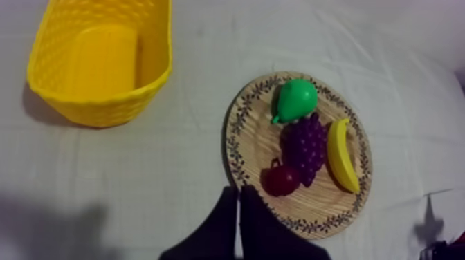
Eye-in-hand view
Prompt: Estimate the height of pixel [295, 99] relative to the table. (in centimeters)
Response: 5.1cm.

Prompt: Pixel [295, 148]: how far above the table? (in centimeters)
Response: 3.1cm.

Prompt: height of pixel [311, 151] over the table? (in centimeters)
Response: 4.7cm.

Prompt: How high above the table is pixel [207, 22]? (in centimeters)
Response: 0.0cm.

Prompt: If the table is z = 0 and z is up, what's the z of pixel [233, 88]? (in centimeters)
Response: 0.0cm.

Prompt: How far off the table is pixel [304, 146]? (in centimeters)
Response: 4.3cm.

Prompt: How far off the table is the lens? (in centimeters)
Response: 39.1cm.

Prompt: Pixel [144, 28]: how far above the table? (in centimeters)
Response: 2.1cm.

